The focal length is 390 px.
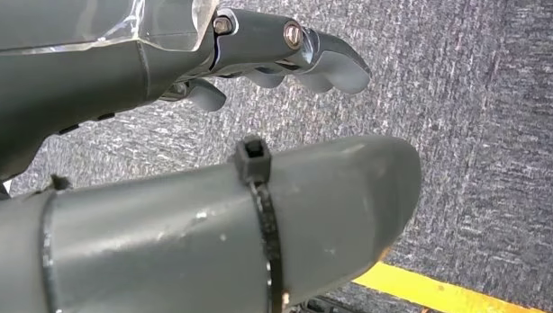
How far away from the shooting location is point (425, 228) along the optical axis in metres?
0.606

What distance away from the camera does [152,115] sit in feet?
2.901

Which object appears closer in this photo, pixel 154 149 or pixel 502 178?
pixel 502 178

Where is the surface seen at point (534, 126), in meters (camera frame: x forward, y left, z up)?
(0.560, -0.368, 0.043)

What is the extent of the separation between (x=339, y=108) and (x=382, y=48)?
12.1 cm

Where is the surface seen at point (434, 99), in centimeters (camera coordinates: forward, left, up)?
(62.3, -24.9, 8.9)

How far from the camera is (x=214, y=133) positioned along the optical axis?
31.70 inches

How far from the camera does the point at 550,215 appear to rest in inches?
21.17

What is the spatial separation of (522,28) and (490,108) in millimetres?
122

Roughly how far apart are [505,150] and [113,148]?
813mm

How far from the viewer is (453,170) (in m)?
0.599

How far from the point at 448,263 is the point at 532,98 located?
269 mm

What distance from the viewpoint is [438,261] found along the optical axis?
593 millimetres

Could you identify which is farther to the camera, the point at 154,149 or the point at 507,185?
the point at 154,149

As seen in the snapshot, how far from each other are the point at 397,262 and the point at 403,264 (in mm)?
10

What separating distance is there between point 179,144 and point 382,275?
0.494m

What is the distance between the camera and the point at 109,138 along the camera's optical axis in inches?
37.08

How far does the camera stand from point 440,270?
1.935ft

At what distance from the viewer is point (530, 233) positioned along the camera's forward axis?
545 millimetres

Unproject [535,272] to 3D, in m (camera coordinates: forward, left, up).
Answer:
(0.537, -0.363, -0.164)

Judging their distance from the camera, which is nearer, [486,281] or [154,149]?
[486,281]
